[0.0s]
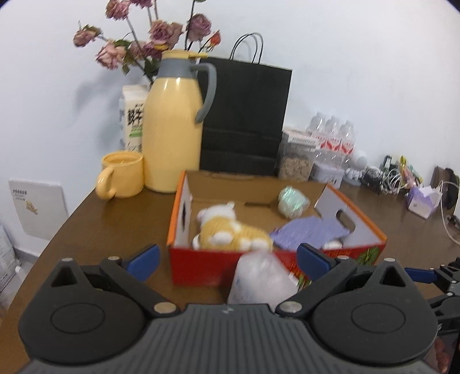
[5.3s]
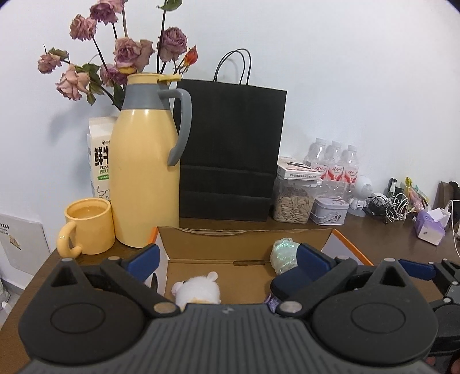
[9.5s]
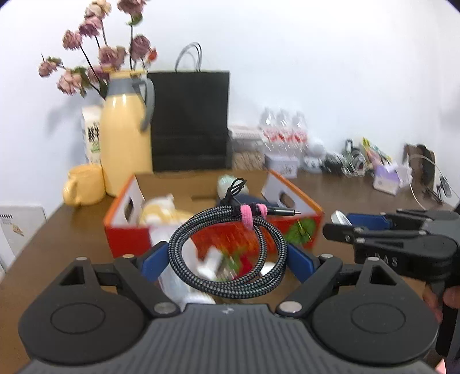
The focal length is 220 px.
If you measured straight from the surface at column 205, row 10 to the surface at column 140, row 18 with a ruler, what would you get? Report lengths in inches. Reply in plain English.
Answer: Around 13.3 in, point to point.
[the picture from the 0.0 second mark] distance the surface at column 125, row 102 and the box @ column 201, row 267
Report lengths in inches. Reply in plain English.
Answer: About 16.7 in.
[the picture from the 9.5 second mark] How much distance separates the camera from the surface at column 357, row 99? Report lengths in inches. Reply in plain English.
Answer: The camera is 30.5 in from the surface at column 357, row 99.
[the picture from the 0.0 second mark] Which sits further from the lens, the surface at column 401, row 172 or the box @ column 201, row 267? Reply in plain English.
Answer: I think the surface at column 401, row 172.
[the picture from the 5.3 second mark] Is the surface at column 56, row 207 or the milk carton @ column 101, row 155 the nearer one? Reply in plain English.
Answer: Closer: the milk carton @ column 101, row 155
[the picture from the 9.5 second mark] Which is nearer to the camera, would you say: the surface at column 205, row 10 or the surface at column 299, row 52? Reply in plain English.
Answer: Closer: the surface at column 205, row 10
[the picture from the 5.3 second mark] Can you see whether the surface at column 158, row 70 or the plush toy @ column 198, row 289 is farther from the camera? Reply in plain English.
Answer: The more distant is the surface at column 158, row 70.
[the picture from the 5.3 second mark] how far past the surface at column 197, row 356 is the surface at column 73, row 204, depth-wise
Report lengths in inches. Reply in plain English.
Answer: 11.7 in behind.
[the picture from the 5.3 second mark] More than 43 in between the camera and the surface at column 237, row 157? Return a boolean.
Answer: false
